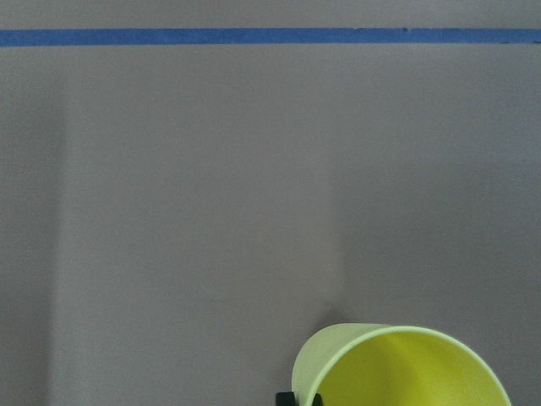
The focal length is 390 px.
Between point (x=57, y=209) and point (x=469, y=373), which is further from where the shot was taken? point (x=57, y=209)
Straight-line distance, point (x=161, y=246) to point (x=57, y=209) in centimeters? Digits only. 5.9
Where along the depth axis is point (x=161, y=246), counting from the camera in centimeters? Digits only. 21.6
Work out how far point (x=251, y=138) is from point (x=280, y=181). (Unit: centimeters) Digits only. 3.0
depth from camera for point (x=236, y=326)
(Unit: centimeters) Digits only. 21.6
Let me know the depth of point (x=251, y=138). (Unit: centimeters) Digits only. 22.6
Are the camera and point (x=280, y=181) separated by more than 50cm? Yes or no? no
